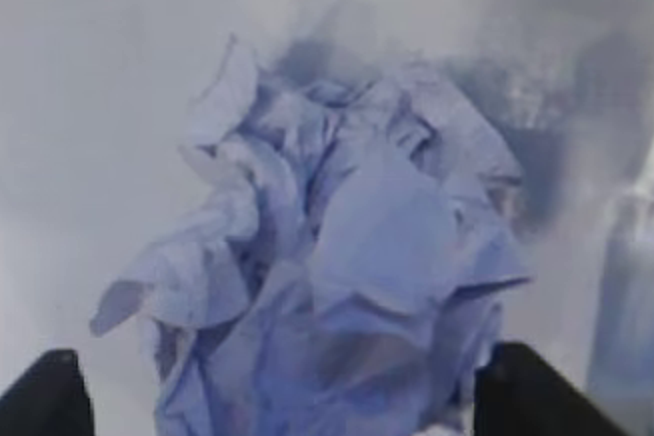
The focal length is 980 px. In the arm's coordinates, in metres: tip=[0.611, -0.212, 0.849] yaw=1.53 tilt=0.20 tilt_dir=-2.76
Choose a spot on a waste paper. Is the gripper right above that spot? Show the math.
Waste paper: at (331, 327)
Where the gripper would land: (276, 360)
Gap right in the image ≈ 0.007 m
Gap up in the image ≈ 0.005 m
Image right, in the arm's axes = (cos(yaw), sin(yaw)) = (cos(1.53), sin(1.53)) = (0.041, 0.999)
Image up, in the arm's axes = (-sin(yaw), cos(yaw)) = (-0.999, 0.041)
Move = gap right × image right + gap up × image up = 0.007 × (0.041, 0.999) + 0.005 × (-0.999, 0.041) = (-0.005, 0.007) m
Target = tip + move = (0.611, -0.212) + (-0.005, 0.007) = (0.606, -0.205) m
Distance to move = √((-0.005)² + 0.007²) = 0.009 m
Lined up (within 0.02 m)? 0.009 < 0.02, so yes
